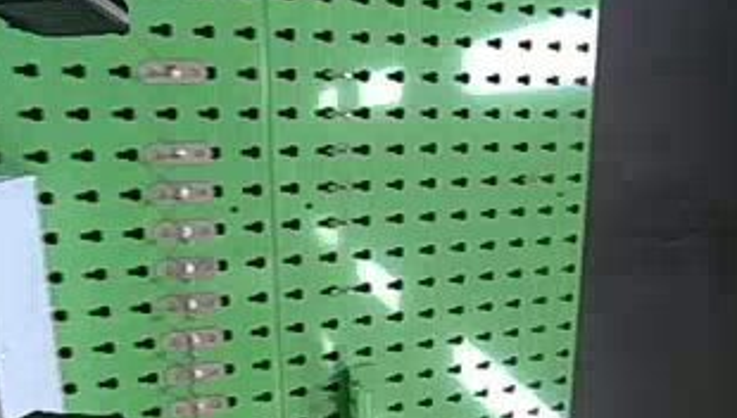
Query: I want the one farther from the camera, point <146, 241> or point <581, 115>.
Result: point <581, 115>
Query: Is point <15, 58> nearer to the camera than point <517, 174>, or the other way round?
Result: point <15, 58>
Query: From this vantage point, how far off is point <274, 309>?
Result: 714 mm
